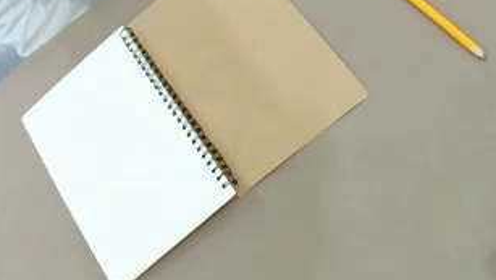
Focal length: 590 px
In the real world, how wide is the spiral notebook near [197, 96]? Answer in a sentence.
The width of the spiral notebook near [197, 96] is 278 millimeters.
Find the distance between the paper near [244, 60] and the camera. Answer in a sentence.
From the viewpoint of this photo, the paper near [244, 60] is 511 millimeters away.
